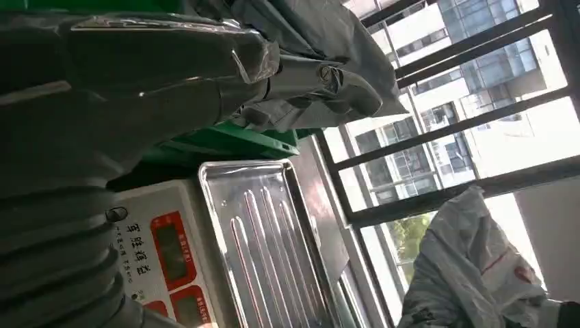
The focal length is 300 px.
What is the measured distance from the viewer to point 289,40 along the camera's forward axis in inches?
9.79

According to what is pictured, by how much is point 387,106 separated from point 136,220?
0.824 ft

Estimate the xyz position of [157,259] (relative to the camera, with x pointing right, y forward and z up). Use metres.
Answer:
(-0.126, 0.265, -0.081)

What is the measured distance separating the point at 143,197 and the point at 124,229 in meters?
0.032

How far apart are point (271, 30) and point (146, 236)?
0.211 metres

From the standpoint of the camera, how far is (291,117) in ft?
0.971

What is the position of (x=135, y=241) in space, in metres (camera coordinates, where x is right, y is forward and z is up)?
(-0.143, 0.260, -0.064)

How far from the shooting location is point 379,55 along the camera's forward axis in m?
0.269

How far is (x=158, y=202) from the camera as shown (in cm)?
27.6

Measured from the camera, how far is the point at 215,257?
0.950 feet

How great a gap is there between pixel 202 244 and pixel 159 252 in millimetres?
39

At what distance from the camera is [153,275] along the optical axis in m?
0.260

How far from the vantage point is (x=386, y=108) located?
0.274m

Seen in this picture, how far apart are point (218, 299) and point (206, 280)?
0.071 feet

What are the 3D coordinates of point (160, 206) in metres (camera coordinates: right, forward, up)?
(-0.129, 0.276, -0.035)

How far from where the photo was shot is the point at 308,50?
25.7 centimetres

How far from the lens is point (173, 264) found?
0.886ft
